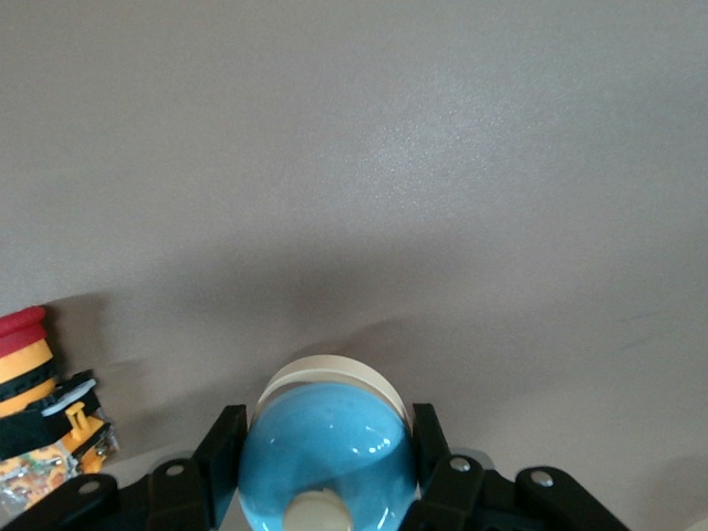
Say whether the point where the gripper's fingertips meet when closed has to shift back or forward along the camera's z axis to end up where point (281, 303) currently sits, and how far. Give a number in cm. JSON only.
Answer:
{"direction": "forward", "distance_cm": 2.3}

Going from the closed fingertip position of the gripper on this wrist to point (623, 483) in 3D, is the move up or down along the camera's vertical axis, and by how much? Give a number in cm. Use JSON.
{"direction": "down", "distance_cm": 3.9}

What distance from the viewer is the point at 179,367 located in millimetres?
192

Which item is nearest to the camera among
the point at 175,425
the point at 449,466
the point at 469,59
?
the point at 449,466

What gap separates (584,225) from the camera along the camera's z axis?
0.18 metres

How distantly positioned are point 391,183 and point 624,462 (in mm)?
164

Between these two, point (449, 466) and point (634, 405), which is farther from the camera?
point (634, 405)

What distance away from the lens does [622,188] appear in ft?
0.58

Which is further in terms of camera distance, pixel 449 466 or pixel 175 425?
pixel 175 425

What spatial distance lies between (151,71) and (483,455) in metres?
0.22

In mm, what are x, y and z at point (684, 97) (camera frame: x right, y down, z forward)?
(133, -68, 172)

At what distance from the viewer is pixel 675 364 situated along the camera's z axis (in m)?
0.18

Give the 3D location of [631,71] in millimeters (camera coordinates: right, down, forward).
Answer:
(111, -79, 171)

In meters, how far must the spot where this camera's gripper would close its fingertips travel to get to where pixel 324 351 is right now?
0.03

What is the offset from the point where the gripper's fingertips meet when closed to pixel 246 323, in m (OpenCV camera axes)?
(-0.038, -0.035, 0.025)

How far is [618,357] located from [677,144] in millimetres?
93

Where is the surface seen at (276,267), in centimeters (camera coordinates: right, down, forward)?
(-3.5, 0.0, 18.5)

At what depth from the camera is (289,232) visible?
0.18 meters

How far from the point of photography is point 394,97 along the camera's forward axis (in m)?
0.17

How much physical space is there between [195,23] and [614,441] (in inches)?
10.06

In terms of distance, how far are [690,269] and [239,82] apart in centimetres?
20.6

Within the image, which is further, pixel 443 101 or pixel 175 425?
pixel 175 425

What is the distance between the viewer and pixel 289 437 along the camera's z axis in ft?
0.41

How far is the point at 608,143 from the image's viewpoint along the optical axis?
175 millimetres

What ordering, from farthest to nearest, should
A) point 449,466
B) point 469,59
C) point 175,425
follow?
point 175,425
point 469,59
point 449,466

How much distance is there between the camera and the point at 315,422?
127mm
